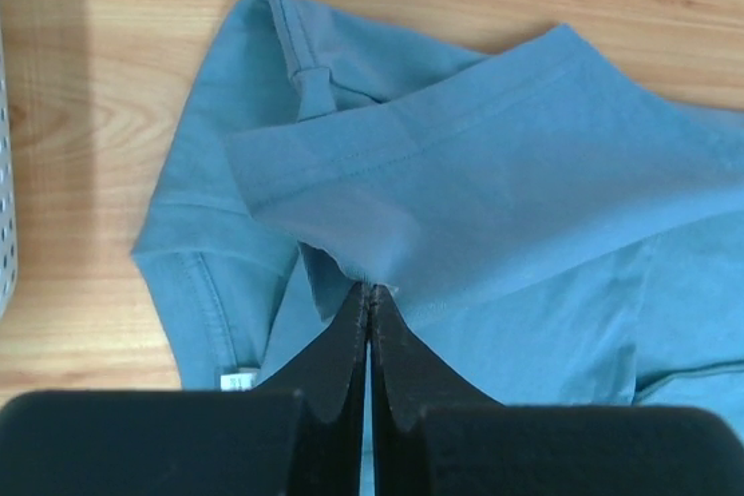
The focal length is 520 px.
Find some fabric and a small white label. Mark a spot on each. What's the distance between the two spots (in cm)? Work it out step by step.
Fabric: at (570, 229), depth ~ 24.9 cm
Small white label: at (244, 379), depth ~ 26.0 cm
Offset in the image plane ~ 17.5 cm
Depth offset = 26.0 - 24.9 = 1.1 cm
Straight-line distance = sqrt(offset in the image plane**2 + depth offset**2) = sqrt(17.5**2 + 1.1**2) = 17.5 cm
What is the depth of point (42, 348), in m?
0.245
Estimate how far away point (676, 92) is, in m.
0.280
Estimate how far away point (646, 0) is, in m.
0.265
